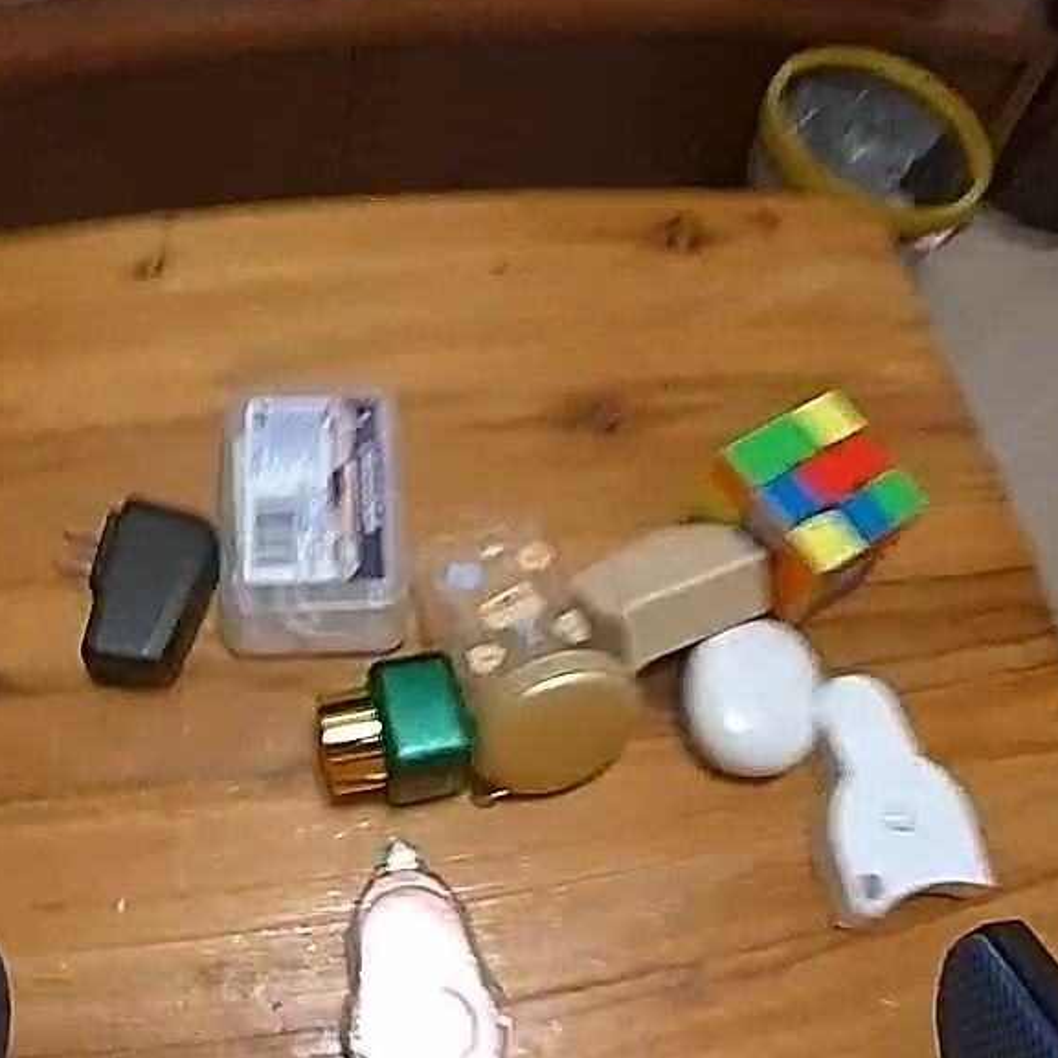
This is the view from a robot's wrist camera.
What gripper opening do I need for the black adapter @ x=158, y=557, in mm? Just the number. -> 37
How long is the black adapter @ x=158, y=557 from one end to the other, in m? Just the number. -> 0.058
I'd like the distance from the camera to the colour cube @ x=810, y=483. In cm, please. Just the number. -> 34.9
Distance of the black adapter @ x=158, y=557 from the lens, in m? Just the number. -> 0.343
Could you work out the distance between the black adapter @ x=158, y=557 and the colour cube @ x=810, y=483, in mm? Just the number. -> 207
